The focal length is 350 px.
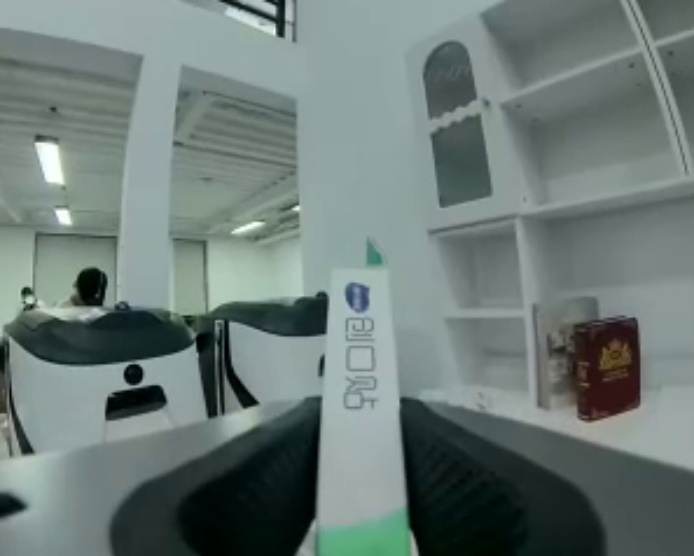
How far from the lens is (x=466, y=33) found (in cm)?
89.3

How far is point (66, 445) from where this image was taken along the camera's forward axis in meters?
0.714

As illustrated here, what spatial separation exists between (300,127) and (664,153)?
200.4 centimetres

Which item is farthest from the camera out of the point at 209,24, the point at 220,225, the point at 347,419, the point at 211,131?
the point at 220,225

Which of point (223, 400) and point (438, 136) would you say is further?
point (223, 400)

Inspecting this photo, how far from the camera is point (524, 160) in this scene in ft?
2.979

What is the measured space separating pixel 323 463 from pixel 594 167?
1.122m

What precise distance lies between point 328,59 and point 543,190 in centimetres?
159.8

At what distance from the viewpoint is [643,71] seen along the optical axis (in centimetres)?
62.8

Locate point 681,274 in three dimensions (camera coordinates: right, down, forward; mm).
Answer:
(876, 21, 719)

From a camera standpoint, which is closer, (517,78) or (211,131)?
(517,78)

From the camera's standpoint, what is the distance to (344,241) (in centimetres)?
183.2

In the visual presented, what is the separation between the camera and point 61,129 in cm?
261.8

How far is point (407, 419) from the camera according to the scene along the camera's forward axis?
0.103 m

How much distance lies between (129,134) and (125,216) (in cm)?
44.5

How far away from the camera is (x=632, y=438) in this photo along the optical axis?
0.574 meters

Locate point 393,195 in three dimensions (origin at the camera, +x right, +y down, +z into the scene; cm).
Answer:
(20.9, -36.8, 153.2)

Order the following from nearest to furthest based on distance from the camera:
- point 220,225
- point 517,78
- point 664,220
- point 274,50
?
point 664,220
point 517,78
point 274,50
point 220,225

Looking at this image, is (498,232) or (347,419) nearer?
(347,419)

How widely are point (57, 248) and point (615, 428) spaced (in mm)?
7143

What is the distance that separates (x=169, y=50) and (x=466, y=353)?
215.1 cm

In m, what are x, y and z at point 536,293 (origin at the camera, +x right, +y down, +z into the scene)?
(0.493, 0.050, 0.860)

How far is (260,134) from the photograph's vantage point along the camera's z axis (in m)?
3.180
